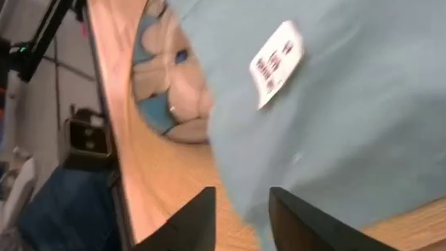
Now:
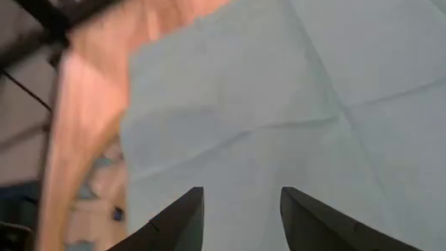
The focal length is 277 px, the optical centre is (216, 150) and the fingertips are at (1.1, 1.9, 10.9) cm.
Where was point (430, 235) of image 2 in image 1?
out of view
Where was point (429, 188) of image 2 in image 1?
out of view
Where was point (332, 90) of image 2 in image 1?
out of view
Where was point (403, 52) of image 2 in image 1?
out of view
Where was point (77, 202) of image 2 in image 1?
[135, 66]
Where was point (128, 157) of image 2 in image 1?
[171, 1]
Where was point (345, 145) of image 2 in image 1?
out of view
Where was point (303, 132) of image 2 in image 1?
out of view
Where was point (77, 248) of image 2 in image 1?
[149, 102]
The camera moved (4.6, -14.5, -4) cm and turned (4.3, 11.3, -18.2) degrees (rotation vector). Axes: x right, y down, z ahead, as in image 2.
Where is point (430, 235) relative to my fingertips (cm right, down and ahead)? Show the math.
Match in image 1: out of view, so can't triangulate
Depth ≈ 17.8 cm
Right of the camera ≈ 14.0 cm
Down from the camera ≈ 5.5 cm
Offset = (right, down, depth) - fingertips = (14.0, 5.5, 17.8) - (1.1, 1.9, 10.9) = (12.9, 3.6, 6.9) cm
Would the fingertips close on that exact spot? no
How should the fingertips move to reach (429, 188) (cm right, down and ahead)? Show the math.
Match in image 1: out of view, so can't triangulate
Depth ≈ 18.9 cm
Right of the camera ≈ 14.8 cm
Down from the camera ≈ 2.6 cm
Offset = (right, down, depth) - fingertips = (14.8, 2.6, 18.9) - (1.1, 1.9, 10.9) = (13.7, 0.7, 8.0) cm
Would the fingertips close on that exact spot? no
